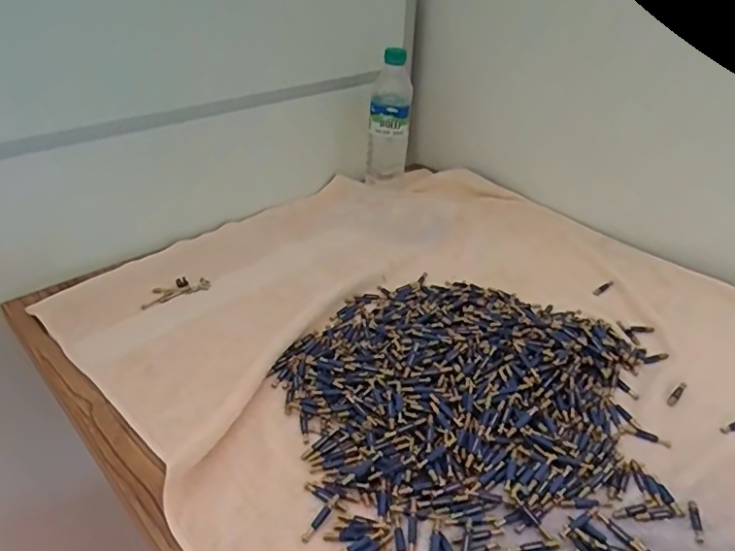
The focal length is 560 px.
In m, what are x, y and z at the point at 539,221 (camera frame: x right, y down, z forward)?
(0.253, -0.079, 0.828)

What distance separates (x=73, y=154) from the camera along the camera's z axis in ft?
2.05

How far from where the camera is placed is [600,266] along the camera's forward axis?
2.444ft

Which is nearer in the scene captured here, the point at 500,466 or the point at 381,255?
the point at 500,466

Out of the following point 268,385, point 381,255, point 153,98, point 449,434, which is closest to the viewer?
point 449,434

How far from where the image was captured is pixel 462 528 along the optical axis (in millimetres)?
419

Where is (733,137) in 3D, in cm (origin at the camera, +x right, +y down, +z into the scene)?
(39.2, -14.8, 60.2)

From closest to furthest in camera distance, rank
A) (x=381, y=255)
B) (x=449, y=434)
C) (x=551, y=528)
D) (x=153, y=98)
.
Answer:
1. (x=551, y=528)
2. (x=449, y=434)
3. (x=153, y=98)
4. (x=381, y=255)

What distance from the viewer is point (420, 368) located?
0.54m

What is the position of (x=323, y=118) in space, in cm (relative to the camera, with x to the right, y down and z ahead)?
(-6.9, -24.9, 89.2)

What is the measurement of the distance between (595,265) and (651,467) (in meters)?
0.33

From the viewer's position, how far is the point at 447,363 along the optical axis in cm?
54.6

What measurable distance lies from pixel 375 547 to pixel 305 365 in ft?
0.66

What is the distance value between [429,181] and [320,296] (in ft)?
1.18

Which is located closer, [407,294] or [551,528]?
[551,528]

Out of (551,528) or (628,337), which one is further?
(628,337)

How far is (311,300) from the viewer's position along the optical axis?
64.3 cm

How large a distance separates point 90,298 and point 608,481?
0.56m

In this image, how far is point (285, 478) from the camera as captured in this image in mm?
455

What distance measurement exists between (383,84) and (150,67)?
1.277 ft

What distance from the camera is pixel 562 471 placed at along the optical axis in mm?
458

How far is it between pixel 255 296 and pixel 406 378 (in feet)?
0.75

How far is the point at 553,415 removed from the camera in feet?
1.66
